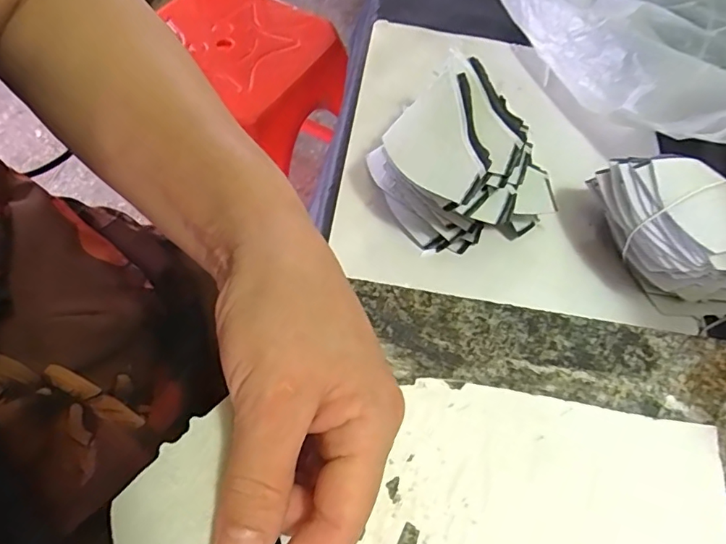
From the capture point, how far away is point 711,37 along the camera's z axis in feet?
1.212

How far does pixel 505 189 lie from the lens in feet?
1.056

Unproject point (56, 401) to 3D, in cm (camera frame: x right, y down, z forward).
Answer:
(-17.9, 7.6, 30.7)

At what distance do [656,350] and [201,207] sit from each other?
26.5 centimetres

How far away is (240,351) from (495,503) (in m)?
0.161

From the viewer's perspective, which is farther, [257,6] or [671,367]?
[257,6]

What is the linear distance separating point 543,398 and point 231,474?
179mm

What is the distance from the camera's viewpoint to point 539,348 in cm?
29.6

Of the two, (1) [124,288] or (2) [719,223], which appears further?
(1) [124,288]

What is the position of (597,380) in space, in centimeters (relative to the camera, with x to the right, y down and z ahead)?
(13.5, 6.3, 28.5)

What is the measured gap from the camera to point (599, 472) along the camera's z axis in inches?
10.26

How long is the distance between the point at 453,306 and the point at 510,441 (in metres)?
0.084

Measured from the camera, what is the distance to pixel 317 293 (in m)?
0.187

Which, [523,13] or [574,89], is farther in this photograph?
[523,13]

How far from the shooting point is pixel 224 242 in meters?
0.209

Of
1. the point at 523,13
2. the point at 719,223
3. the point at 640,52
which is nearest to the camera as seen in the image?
the point at 719,223

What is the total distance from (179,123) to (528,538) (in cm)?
25.9

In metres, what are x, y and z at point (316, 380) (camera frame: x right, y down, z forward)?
(-0.016, 0.038, 0.178)

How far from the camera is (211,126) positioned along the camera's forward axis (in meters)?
0.238

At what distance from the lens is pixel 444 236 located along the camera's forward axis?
0.349m

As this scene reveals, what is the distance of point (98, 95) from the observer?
0.803 feet

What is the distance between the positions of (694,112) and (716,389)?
0.198 m

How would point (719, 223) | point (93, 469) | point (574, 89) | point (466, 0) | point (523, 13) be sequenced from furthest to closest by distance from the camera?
point (466, 0) → point (523, 13) → point (574, 89) → point (93, 469) → point (719, 223)
